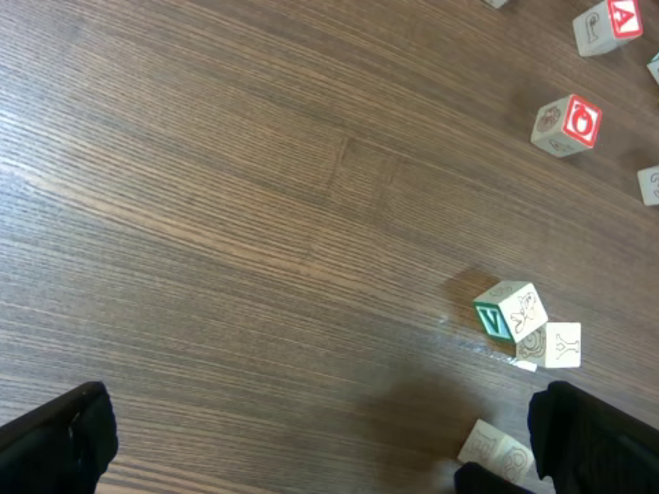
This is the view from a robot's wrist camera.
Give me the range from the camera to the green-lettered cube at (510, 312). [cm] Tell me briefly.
Its depth is about 28 cm.
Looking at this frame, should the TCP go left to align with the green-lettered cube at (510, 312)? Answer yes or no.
no
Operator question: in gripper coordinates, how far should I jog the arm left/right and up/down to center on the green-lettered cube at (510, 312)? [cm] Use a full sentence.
Move the gripper 12 cm to the right and 9 cm down.
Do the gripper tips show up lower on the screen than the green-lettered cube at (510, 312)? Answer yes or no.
Yes.
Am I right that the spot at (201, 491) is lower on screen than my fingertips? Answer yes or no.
Yes.
